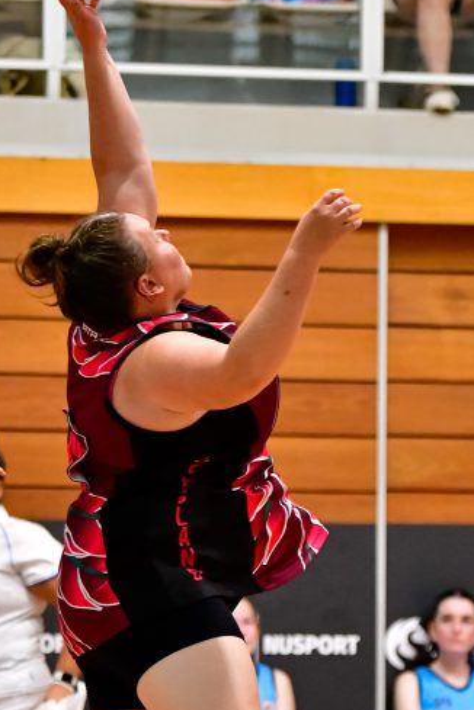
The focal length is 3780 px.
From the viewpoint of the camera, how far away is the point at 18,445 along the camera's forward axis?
17.0 metres

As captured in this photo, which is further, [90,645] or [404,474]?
[404,474]

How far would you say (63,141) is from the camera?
55.6ft

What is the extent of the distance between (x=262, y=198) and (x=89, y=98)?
342 inches

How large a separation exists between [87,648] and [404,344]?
1011 centimetres

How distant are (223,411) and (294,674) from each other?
960cm

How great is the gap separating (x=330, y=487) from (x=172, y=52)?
211 cm

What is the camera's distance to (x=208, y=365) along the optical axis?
22.8 feet

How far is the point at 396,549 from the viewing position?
17.3m

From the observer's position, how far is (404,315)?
17609mm

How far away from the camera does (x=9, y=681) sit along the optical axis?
14255 mm

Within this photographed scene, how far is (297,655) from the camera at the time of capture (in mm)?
17066

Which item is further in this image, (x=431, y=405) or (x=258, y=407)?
(x=431, y=405)

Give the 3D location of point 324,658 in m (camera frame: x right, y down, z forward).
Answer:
(0.40, 1.38, 17.10)

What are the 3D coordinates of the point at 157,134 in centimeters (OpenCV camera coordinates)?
(-36, -100, 1709)

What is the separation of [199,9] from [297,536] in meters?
9.47

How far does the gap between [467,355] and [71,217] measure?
6.65 ft

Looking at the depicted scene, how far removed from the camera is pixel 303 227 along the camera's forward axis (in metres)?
6.86

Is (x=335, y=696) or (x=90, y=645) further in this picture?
(x=335, y=696)

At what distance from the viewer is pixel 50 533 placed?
1664cm

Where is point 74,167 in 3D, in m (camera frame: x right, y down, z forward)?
(-0.73, -0.84, 16.94)
